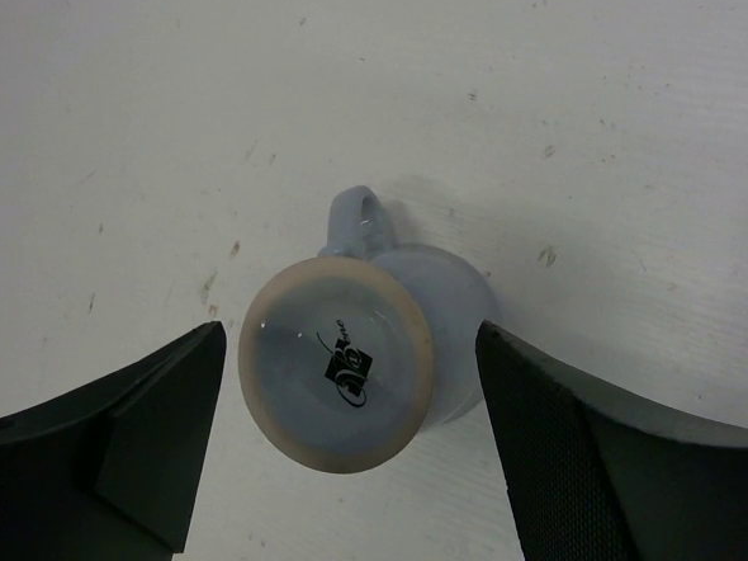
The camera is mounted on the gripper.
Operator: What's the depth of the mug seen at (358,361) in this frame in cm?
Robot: 15.4 cm
